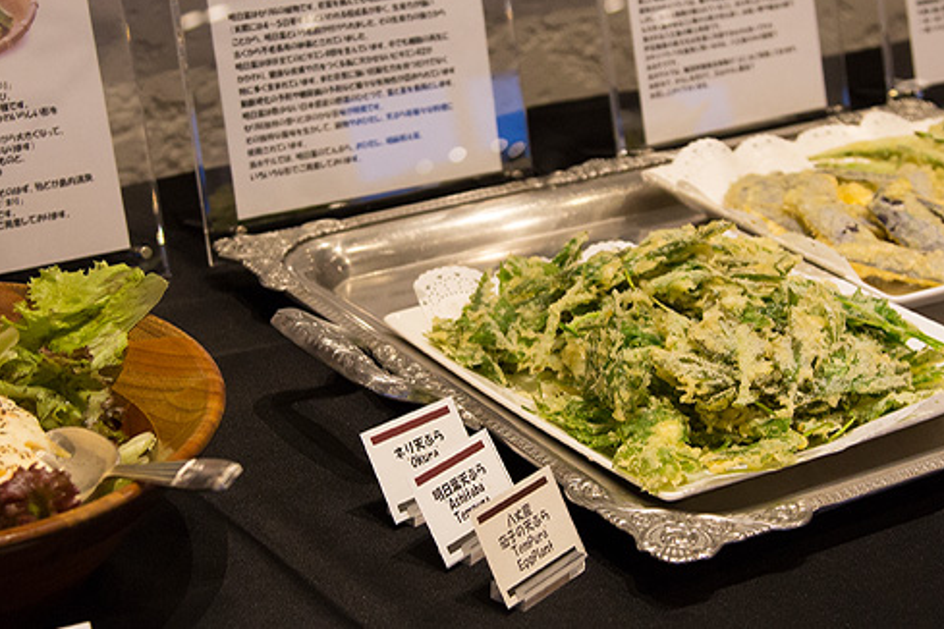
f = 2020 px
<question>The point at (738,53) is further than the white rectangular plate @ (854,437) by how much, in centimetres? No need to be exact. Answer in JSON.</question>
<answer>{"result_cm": 52}</answer>
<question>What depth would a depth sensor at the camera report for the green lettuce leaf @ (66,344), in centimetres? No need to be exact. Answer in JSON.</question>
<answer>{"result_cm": 103}</answer>
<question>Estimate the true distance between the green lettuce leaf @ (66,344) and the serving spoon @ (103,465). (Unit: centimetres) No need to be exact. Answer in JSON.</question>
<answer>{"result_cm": 10}</answer>
